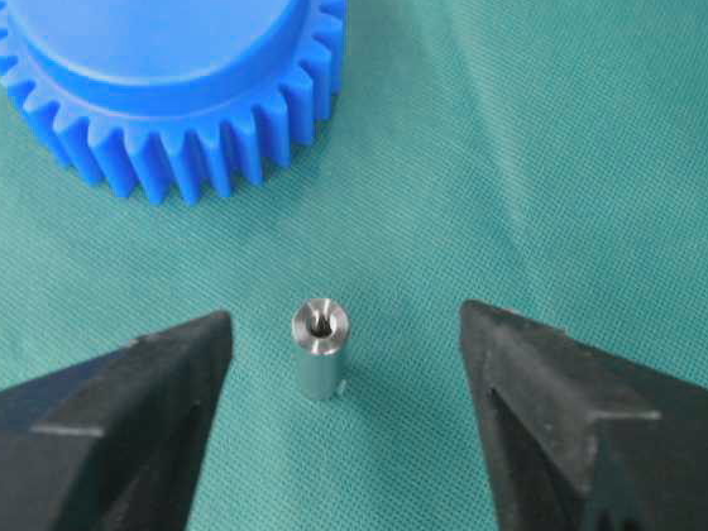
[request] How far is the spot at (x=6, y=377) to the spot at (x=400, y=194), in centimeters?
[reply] It's about 10.8 cm.
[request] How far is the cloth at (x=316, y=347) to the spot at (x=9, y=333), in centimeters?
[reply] It's about 8.8 cm.
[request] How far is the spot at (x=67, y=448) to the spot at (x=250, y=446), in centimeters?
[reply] It's about 11.0 cm.
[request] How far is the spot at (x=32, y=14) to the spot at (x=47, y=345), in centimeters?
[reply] It's about 7.7 cm.
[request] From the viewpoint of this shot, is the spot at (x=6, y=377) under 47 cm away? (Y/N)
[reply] Y.
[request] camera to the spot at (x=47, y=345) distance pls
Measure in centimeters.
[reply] Looks like 19.9 cm.
